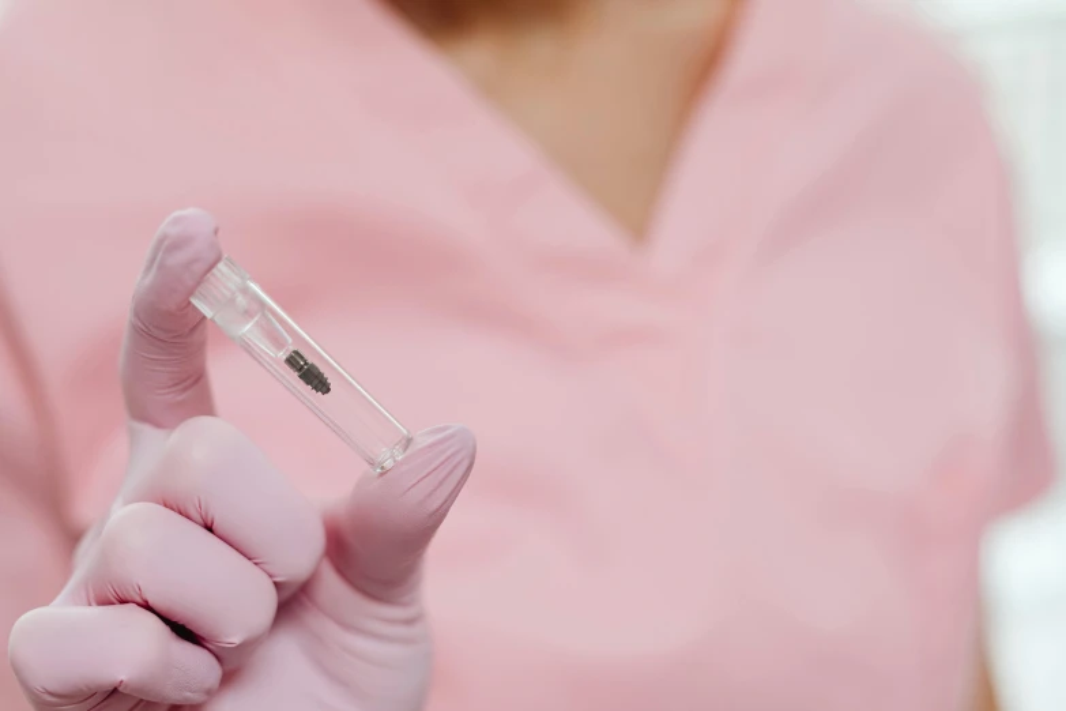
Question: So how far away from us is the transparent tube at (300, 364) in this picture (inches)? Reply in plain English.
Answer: The transparent tube at (300, 364) sits 10.9 in from the camera.

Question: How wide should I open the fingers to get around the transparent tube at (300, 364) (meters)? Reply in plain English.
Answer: To grasp the transparent tube at (300, 364), the gripper must open about 0.009 m.

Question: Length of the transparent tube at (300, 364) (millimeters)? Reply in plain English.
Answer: At full length, the transparent tube at (300, 364) measures close to 50 mm.

